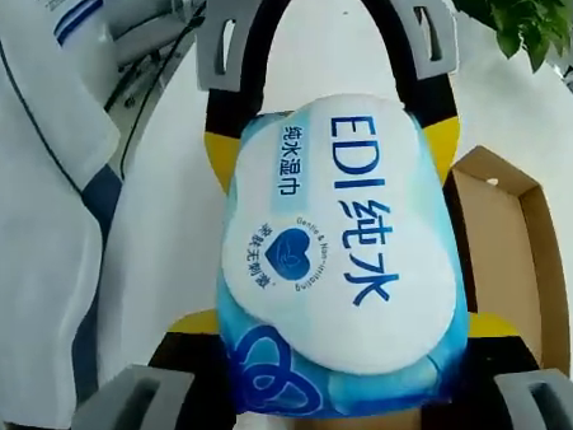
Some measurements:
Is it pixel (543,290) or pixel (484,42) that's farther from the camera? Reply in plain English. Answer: Pixel (484,42), it's more distant.
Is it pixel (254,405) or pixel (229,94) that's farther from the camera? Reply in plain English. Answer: Pixel (229,94), it's more distant.
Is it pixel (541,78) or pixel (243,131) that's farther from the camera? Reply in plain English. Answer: Pixel (541,78), it's more distant.
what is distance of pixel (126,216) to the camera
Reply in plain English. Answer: About 32.6 centimetres from the camera.
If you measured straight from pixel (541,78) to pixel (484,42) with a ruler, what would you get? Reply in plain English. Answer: Around 39.1 centimetres.
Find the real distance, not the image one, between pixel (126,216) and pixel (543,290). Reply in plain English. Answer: About 54.8 centimetres apart.
